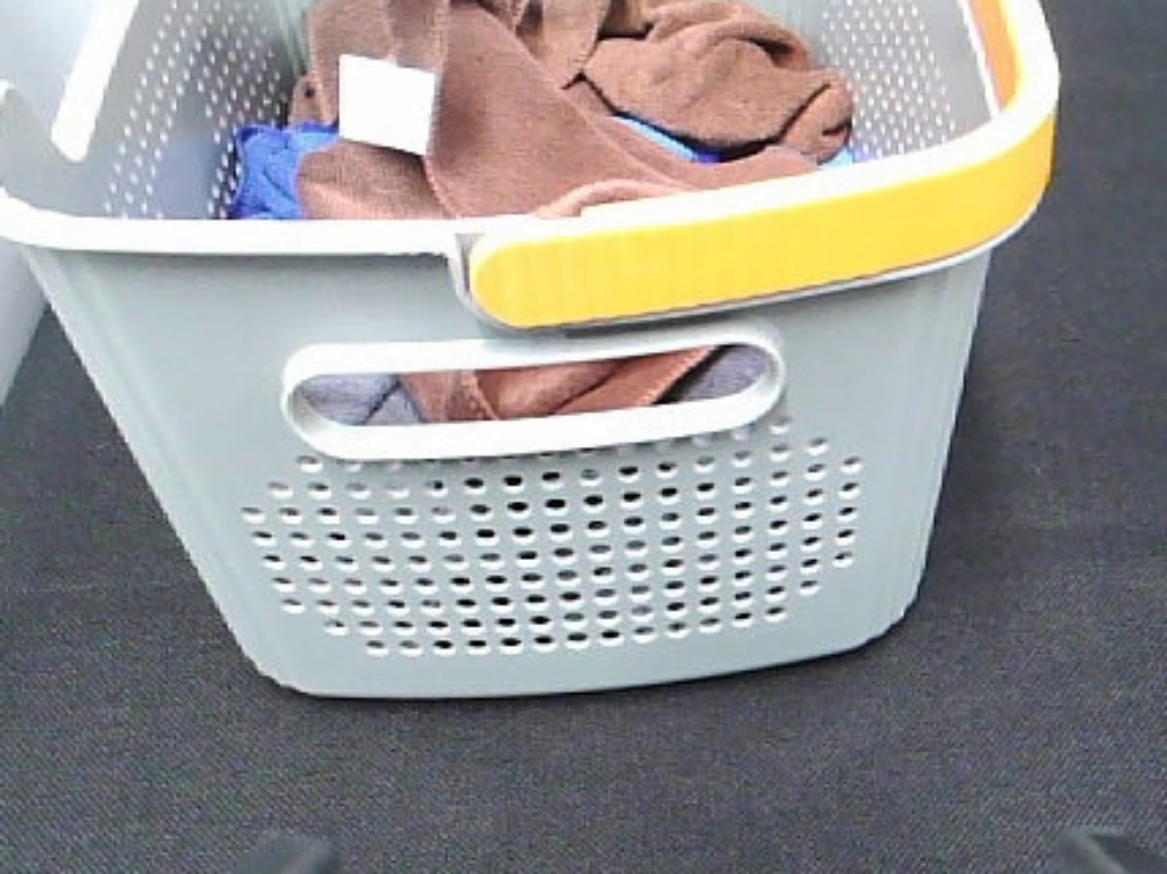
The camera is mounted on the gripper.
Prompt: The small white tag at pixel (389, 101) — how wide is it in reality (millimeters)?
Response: around 33 mm

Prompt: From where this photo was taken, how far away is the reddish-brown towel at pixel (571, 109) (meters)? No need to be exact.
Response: around 0.50 m

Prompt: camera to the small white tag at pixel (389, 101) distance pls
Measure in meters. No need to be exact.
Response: around 0.45 m

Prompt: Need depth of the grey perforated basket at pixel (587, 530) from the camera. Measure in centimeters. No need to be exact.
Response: around 37 cm

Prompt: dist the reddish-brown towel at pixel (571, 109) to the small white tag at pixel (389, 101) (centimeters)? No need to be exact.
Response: around 8 cm

